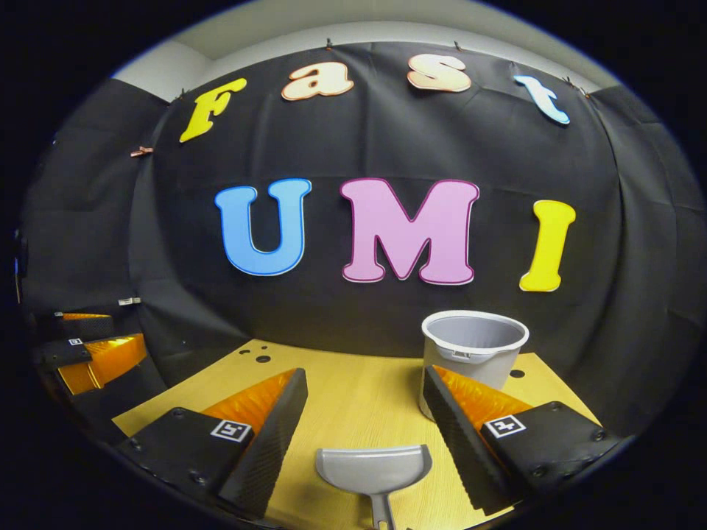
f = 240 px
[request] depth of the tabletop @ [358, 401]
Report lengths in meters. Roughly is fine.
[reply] about 0.49 meters
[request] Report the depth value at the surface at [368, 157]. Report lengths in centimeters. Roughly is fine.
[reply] about 53 centimeters
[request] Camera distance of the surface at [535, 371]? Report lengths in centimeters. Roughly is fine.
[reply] about 48 centimeters
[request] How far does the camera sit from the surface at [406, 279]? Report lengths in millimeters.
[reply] about 597 millimeters
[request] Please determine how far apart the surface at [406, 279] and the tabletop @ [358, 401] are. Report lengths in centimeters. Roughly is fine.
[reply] about 38 centimeters
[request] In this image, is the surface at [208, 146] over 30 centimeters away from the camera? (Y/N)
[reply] Y
